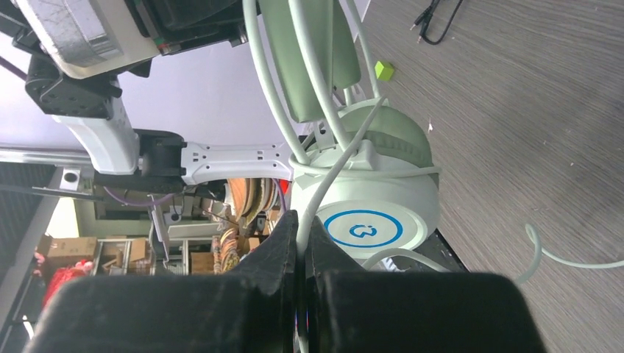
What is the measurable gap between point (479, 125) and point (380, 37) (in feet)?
0.98

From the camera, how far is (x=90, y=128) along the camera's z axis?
14.50 inches

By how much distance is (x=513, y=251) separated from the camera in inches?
13.99

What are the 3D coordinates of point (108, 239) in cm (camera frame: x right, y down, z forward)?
(-216.9, 64.2, 343.4)

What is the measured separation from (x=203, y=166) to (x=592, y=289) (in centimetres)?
49.4

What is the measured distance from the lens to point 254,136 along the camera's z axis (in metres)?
0.89

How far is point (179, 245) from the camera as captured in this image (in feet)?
13.04

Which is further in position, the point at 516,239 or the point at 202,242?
the point at 202,242

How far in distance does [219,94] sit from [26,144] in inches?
16.81

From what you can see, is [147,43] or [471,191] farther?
[471,191]

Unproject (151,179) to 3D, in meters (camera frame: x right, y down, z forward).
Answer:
(-0.244, -0.002, 0.493)

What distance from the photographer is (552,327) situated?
31.6 centimetres

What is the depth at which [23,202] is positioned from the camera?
10.644 ft

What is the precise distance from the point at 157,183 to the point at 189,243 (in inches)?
149.77

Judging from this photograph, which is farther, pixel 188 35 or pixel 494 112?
pixel 494 112

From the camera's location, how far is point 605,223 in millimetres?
283

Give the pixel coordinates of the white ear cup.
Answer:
(375, 213)

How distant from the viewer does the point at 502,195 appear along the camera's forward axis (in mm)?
371
